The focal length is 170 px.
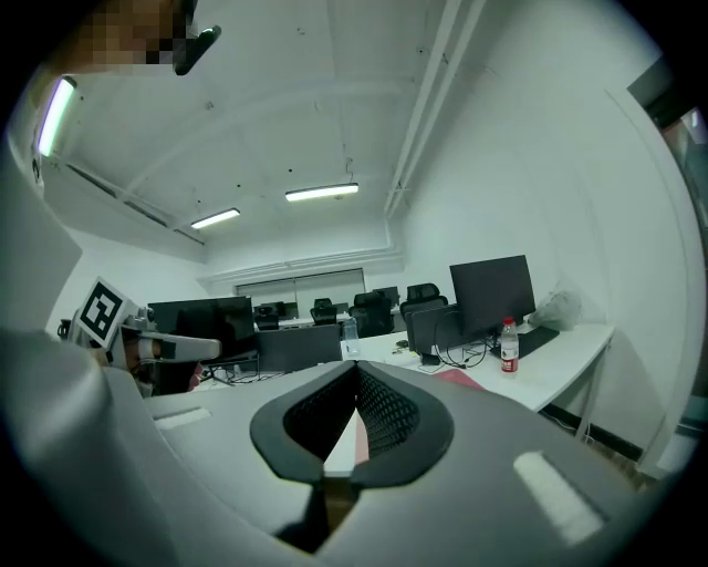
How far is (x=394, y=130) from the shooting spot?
1966 mm

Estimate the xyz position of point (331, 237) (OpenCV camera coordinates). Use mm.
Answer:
(-586, -989, 3876)

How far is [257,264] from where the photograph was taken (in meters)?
3.83

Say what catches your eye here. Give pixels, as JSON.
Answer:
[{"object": "mat", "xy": [458, 380]}]

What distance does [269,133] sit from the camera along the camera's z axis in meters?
1.74

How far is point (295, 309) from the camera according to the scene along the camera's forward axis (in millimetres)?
3982

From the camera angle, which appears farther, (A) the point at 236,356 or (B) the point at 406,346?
(B) the point at 406,346

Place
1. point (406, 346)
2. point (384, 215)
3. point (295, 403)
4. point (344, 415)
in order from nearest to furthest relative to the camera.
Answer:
point (295, 403) < point (344, 415) < point (406, 346) < point (384, 215)

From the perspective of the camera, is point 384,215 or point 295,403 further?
point 384,215

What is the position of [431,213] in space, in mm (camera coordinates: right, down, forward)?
(1186, -1024, 2358)

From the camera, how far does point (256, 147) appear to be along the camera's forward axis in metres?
1.91

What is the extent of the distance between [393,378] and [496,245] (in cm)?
176.7

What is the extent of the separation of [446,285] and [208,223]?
14.092ft

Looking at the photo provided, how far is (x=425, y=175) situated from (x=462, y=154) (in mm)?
1005

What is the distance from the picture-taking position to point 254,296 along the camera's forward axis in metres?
4.13

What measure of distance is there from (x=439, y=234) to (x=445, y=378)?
85.64 inches

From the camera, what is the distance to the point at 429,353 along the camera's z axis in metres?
0.82

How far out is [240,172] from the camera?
2.27 m
